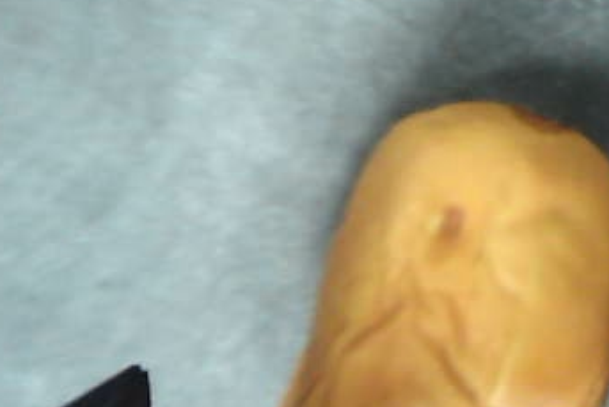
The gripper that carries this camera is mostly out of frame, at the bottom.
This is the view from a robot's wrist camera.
Would you say the lumpy orange-brown potato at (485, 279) is left or right of the gripper?
right
Let me know the depth of the lumpy orange-brown potato. [cm]
10.9
Up or down in the image to point at the lumpy orange-brown potato?
up
